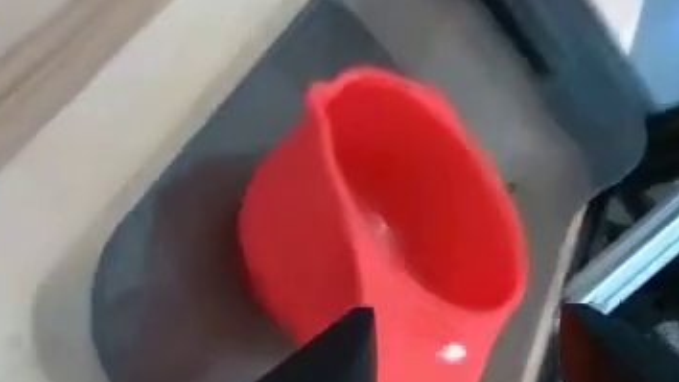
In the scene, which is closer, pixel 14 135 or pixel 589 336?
pixel 589 336

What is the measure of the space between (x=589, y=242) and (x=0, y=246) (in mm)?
285

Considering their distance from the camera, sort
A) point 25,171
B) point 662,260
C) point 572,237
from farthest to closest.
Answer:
point 572,237 > point 662,260 > point 25,171

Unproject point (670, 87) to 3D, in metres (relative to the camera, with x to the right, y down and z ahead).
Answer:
(1.350, -0.426, 2.416)

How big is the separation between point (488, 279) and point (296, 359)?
126 mm

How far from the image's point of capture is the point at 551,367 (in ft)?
0.997

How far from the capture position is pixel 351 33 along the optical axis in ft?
0.879

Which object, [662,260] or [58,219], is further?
[662,260]

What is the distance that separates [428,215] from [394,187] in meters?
0.016

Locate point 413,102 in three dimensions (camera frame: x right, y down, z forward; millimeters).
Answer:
(24, -28, 200)

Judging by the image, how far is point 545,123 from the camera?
345mm

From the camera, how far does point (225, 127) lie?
0.726 feet

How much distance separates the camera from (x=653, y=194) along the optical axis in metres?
0.340

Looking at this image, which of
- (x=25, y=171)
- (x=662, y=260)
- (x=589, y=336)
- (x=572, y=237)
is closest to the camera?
(x=589, y=336)

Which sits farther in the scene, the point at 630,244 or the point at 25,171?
the point at 630,244

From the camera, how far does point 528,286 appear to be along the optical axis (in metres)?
0.305

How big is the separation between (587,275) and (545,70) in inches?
4.59

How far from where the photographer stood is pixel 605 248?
32.1 cm

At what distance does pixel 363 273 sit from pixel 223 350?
7.0 cm

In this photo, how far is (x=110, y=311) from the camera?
0.185 meters

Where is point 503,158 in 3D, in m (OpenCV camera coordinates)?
(0.085, -0.017, 0.314)

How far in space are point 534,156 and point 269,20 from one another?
166mm

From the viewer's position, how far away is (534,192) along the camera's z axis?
0.325m
